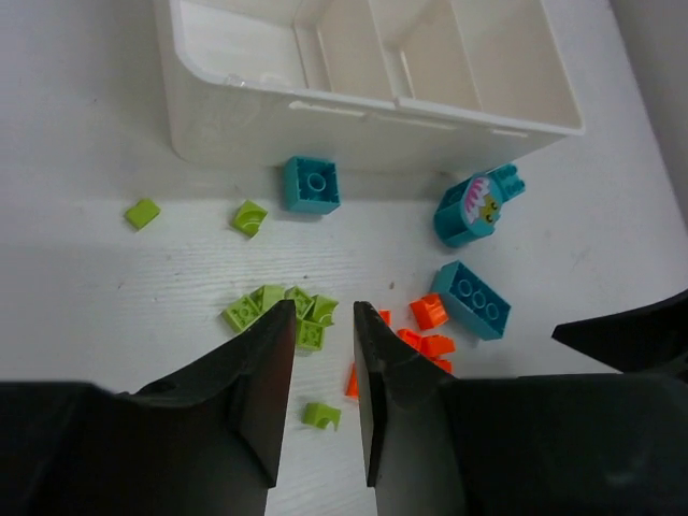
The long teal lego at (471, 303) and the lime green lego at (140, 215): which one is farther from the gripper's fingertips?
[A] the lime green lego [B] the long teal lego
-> B
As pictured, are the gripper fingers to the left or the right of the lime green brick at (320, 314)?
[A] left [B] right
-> B
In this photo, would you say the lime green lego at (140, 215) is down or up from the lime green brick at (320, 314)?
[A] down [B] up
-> B
